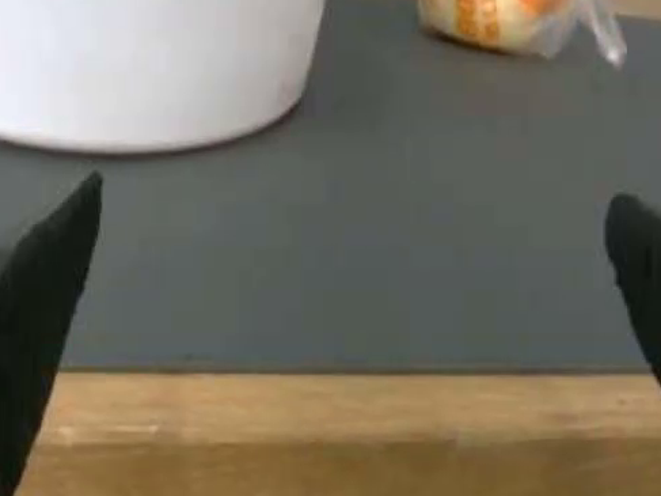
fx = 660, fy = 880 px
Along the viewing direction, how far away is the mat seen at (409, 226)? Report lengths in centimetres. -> 25 cm
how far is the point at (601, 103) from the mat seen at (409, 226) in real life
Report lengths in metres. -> 0.20 m
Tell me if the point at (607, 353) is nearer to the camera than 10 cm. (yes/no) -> no
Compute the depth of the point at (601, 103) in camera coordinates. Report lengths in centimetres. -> 39 cm
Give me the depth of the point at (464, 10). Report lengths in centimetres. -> 42 cm
